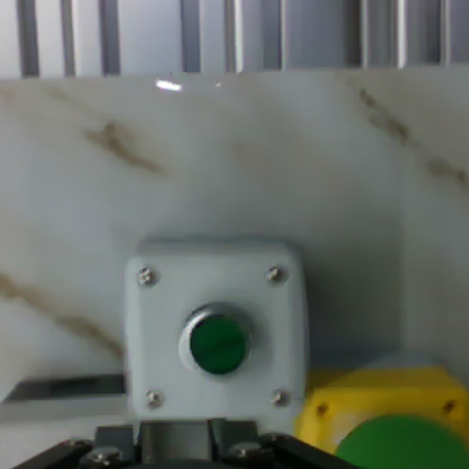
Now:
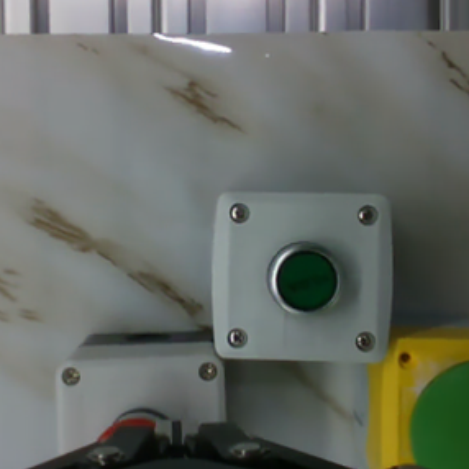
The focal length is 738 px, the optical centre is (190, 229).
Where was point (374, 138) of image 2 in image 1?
[297, 177]
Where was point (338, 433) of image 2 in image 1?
out of view
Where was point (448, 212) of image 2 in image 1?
[372, 248]
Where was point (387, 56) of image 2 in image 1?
[308, 94]
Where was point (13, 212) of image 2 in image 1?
out of view
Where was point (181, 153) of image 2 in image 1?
[102, 197]
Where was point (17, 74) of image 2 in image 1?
out of view
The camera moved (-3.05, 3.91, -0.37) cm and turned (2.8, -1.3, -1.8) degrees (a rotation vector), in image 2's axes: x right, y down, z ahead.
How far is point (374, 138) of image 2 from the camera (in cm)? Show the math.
Match in image 1: (297, 177)
Lens distortion: small
Without the rotation = (297, 177) rotated by (-2.8, 1.3, 1.8) degrees = (315, 217)
Disparity in y = 217 − 138 = 79 px
Pixels from centre = 217 − 229 = -12 px
Depth = (focal length × move down − pixels from centre × move ahead) / disparity = (738 × 3.91 − (-12) × (-0.37)) / 79 = (2885.58 − 4.44) / 79 = 2881.14 / 79 = 36.5 cm
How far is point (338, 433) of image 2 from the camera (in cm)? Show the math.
Match in image 1: out of view, so can't triangulate
Depth by eye ≈ 37.6 cm
